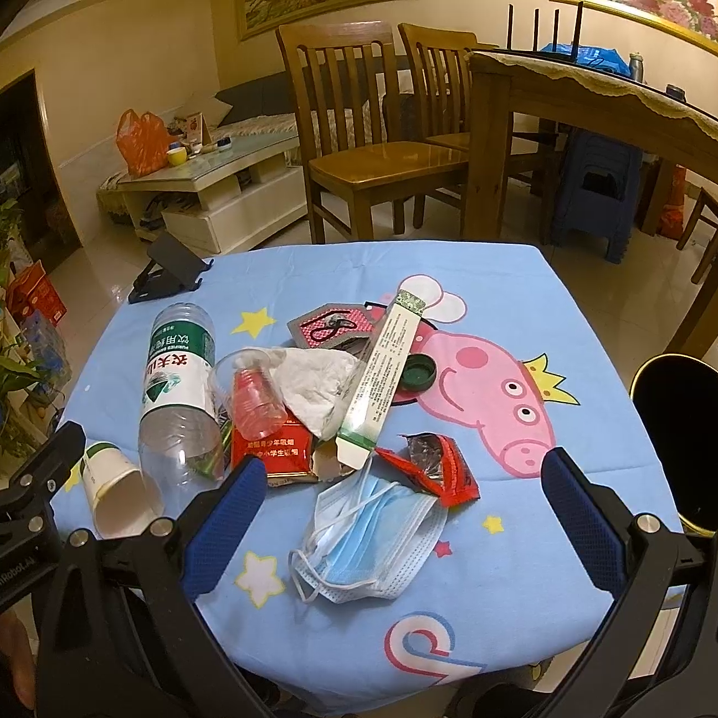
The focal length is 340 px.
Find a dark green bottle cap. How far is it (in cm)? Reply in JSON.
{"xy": [420, 371], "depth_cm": 28.1}
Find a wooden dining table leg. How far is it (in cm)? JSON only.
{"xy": [491, 116], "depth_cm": 64.0}
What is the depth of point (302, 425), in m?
0.238
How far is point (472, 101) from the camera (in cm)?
63.2
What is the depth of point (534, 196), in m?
1.725
